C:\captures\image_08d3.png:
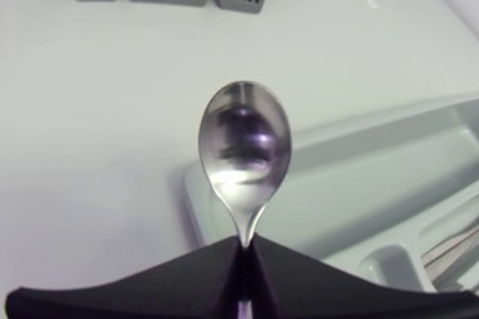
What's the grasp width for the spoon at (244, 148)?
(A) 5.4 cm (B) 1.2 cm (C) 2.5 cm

C

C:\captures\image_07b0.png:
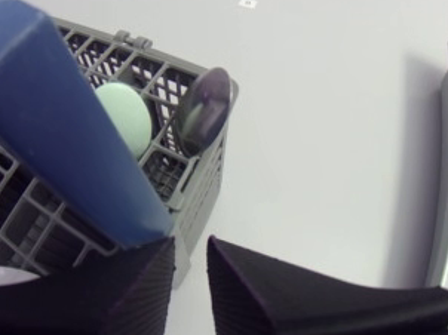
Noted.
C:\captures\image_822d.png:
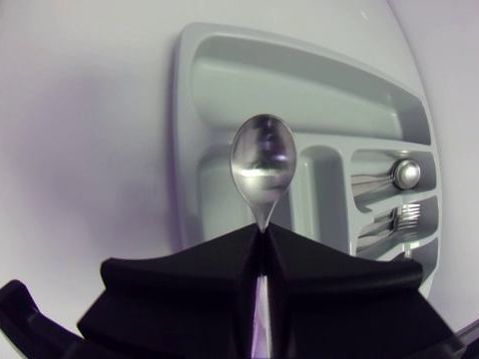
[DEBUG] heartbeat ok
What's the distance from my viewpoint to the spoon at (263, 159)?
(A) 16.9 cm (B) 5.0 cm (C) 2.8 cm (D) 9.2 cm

D

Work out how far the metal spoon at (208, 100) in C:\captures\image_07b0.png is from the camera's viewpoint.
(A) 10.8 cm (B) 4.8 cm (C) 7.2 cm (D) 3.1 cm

A

